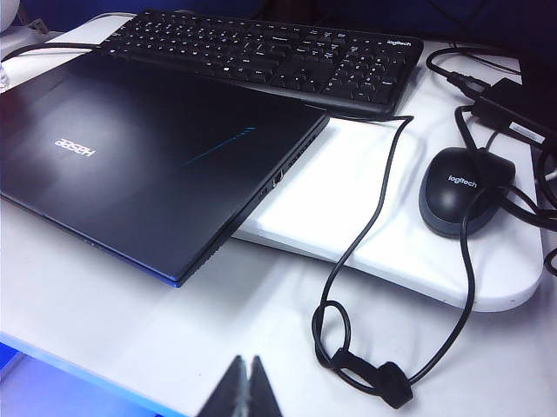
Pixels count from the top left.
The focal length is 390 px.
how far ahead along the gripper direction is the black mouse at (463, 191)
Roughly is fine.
Approx. 19 cm.
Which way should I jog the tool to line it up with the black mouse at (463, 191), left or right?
The answer is right.
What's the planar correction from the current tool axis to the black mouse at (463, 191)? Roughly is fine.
The gripper should go 14 cm right and 6 cm down.
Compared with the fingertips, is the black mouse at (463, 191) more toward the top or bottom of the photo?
The black mouse at (463, 191) is closer to the top edge than the fingertips.
